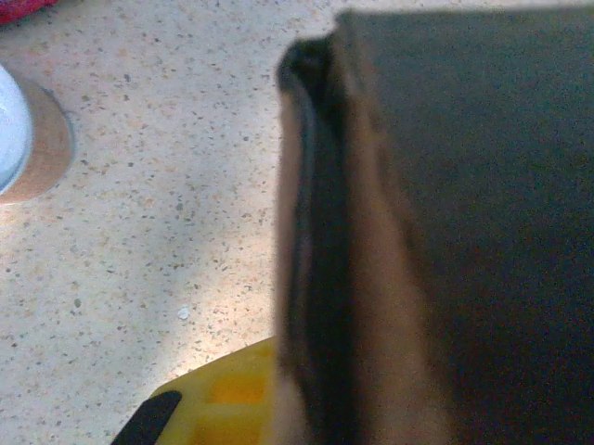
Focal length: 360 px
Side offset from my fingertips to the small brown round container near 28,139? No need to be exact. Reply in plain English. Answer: Maybe 0.12 m left.
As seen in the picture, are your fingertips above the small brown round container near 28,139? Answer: No.
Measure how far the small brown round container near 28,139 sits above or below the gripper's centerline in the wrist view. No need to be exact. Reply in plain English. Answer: Moving 0.03 m up aligns it.
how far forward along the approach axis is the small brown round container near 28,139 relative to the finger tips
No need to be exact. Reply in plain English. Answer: Something like 0.08 m.
